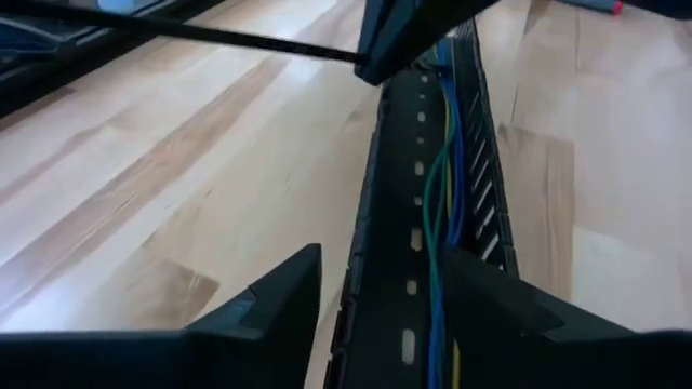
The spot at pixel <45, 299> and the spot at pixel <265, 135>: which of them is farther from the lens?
spot at pixel <265, 135>
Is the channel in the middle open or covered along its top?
The channel is open, with its inside showing.
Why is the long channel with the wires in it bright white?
The channel is actually black, not white.
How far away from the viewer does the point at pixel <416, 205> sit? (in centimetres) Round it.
15
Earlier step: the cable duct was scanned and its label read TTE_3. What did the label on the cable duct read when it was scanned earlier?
It read TTE_3.
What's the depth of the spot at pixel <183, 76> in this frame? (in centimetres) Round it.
22
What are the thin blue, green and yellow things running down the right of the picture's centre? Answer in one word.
Wires
